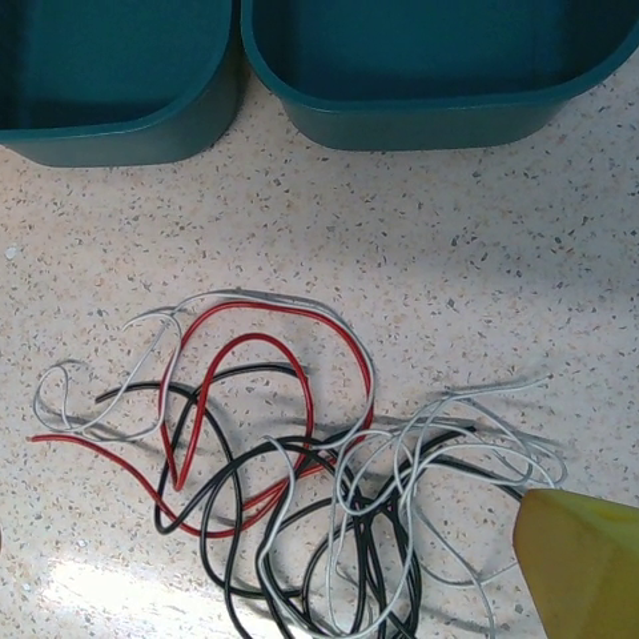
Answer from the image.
Would the gripper's fingertips be short of the teal bin at 368,73 after a 500 mm push forward? Return a boolean. -> False
Can you tell me which way the gripper should slide sideways to avoid the teal bin at 368,73? -> Left.
